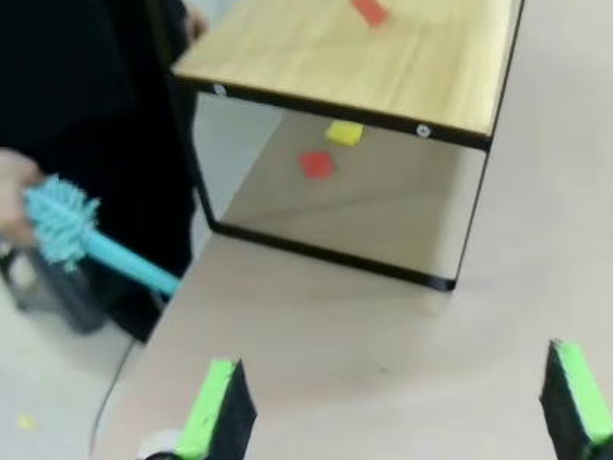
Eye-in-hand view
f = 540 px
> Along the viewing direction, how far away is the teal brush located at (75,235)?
60.3 centimeters.
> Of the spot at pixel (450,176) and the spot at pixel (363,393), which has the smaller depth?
The spot at pixel (363,393).
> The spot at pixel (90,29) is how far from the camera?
51.6 centimeters.
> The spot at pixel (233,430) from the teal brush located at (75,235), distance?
54.3 centimeters.
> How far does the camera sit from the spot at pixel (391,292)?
40.8 centimeters.
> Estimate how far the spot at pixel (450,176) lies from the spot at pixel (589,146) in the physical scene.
16.0 centimeters.
